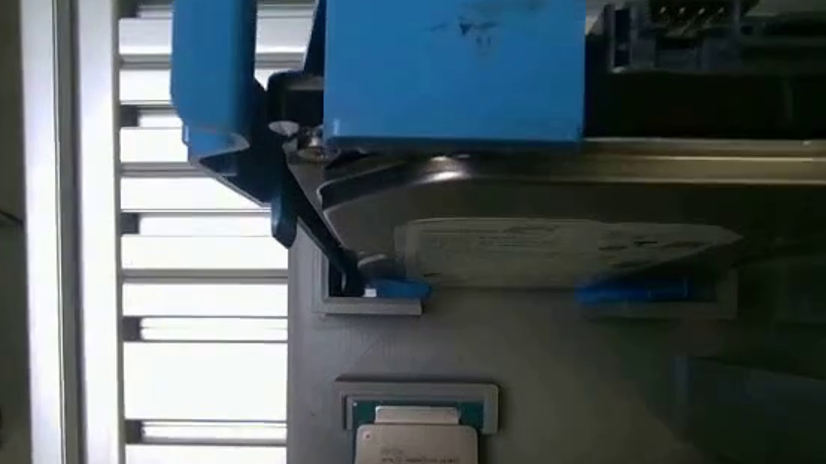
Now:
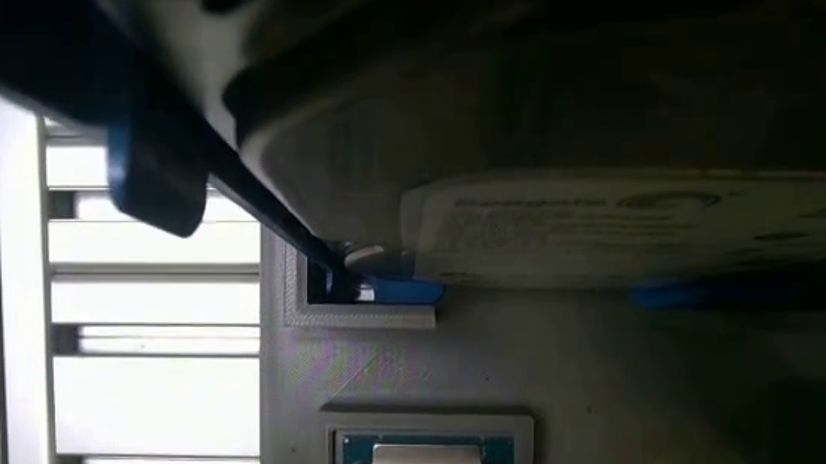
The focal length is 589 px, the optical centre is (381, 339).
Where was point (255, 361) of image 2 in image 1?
[283, 345]
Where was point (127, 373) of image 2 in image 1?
[181, 355]
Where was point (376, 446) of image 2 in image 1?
[378, 408]
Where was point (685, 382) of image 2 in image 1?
[615, 360]
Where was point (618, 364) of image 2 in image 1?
[563, 346]
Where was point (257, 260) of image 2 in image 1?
[284, 266]
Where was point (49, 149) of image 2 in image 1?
[123, 181]
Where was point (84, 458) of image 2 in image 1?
[144, 424]
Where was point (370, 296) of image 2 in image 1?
[373, 293]
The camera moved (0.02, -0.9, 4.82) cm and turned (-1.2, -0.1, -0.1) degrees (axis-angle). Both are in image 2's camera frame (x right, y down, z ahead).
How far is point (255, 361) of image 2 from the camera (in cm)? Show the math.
Same point in image 1: (283, 345)
Lens distortion: small
Corrected for the turn = (283, 345) rotated by (1.2, 0.1, 0.1) degrees = (284, 332)
Disparity in x = 284 - 255 = 29 px
Pixels from centre = 284 - 381 = -97 px
Depth = (focal length * move right - pixels from centre * move ahead) / disparity = (589 * 0.02 - (-97) * 4.82) / 29 = (11.78 - (-467.54)) / 29 = 479.32 / 29 = 16.5 cm
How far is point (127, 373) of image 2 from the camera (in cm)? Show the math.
Same point in image 1: (181, 355)
Lens distortion: small
Corrected for the turn = (181, 355) rotated by (1.2, 0.1, 0.1) degrees = (182, 342)
Disparity in x = 182 - 127 = 55 px
Pixels from centre = 182 - 381 = -199 px
Depth = (focal length * move right - pixels from centre * move ahead) / disparity = (589 * 0.02 - (-199) * 4.82) / 55 = (11.78 - (-959.18)) / 55 = 970.96 / 55 = 17.7 cm
